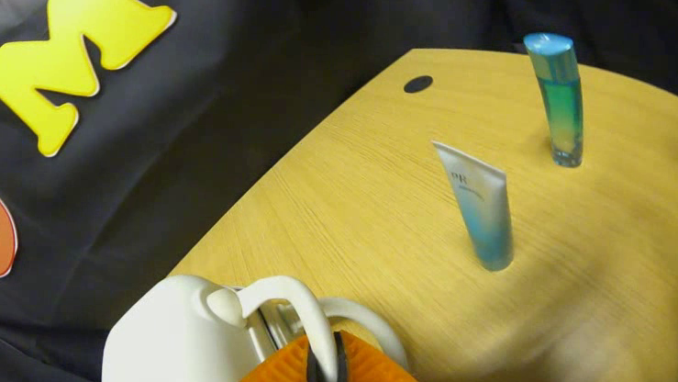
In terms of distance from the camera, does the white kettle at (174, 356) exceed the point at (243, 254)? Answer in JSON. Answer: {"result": false}
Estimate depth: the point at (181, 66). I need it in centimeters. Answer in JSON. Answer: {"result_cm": 37.9}
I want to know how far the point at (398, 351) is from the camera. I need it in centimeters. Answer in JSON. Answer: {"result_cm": 15.6}
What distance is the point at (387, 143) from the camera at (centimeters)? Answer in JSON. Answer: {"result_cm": 39.6}
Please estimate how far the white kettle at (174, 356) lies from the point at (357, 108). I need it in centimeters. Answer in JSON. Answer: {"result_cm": 49.2}
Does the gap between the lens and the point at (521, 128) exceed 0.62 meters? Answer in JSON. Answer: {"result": false}
